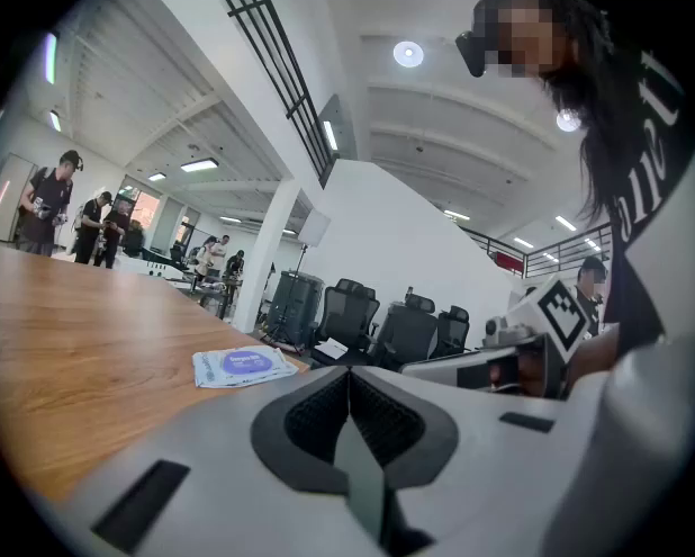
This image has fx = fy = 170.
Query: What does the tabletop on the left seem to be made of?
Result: Wood, or a wood-look laminate
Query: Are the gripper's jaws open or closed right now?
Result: They look closed
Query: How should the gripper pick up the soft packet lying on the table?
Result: Grip it gently by an edge so the soft packaging isn't squashed or torn.
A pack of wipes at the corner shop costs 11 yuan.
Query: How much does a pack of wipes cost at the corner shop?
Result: 11 yuan
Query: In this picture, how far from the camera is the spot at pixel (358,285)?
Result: 1.94 m
